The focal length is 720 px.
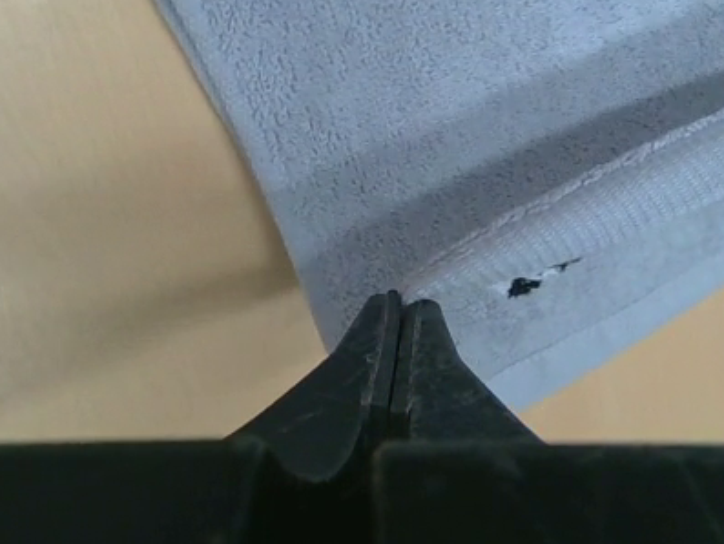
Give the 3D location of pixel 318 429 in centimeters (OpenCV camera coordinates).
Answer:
(-0.5, 1.8, 8.2)

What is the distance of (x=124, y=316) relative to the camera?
0.172 meters

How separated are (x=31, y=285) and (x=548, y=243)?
0.126 m

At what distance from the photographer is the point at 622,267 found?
210mm

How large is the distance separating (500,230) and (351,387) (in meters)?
0.104

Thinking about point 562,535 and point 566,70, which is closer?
point 562,535

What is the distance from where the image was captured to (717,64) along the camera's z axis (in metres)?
0.195

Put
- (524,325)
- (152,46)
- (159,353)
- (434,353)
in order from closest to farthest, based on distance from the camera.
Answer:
1. (434,353)
2. (152,46)
3. (159,353)
4. (524,325)

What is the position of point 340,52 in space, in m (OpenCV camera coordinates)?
(-0.005, -0.051, 0.164)

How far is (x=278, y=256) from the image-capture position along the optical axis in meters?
0.178

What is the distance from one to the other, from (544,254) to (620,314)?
48 millimetres

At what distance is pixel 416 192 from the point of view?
18.2cm

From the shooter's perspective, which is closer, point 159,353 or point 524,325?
point 159,353

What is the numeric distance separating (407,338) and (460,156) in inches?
3.13

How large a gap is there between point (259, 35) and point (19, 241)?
6.8 centimetres

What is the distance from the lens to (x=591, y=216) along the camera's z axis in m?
0.190

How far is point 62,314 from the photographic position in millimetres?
168

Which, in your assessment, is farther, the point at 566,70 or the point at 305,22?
the point at 566,70

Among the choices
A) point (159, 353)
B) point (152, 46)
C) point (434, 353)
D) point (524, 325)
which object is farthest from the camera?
point (524, 325)

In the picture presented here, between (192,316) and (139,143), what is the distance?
44 mm

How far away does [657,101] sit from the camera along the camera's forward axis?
0.633 ft

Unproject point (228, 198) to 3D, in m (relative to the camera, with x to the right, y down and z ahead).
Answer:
(-0.031, -0.017, 0.169)

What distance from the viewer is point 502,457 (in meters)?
0.033
